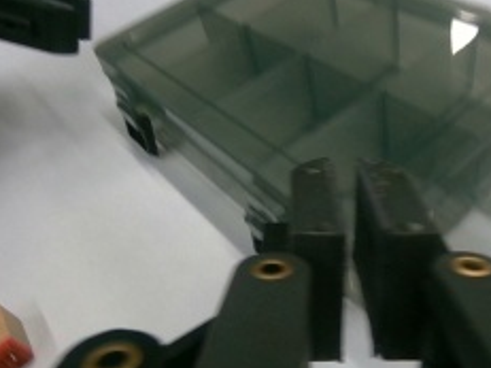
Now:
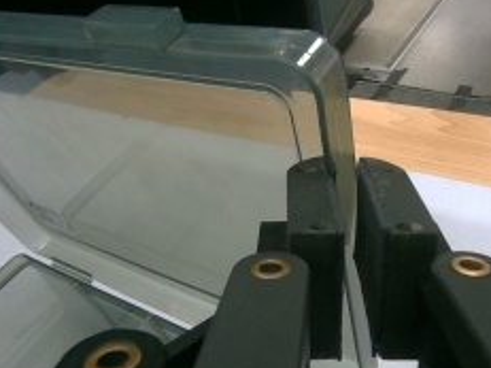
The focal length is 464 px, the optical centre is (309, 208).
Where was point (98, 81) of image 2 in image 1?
out of view
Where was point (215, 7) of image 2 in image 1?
out of view
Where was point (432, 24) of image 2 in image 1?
out of view
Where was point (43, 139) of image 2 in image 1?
out of view
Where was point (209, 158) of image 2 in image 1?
out of view
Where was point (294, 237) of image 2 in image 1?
on the gripper
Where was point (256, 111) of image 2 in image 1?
out of view
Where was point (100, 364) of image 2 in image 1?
on the gripper
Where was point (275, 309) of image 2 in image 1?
on the gripper
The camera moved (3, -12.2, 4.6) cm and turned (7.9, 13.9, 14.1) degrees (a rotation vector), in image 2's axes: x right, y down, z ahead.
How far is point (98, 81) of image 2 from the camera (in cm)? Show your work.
Same point in image 1: out of view, so can't triangulate
Depth: about 12.7 cm
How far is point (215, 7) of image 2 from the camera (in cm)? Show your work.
Same point in image 1: out of view, so can't triangulate
Depth: about 120.6 cm
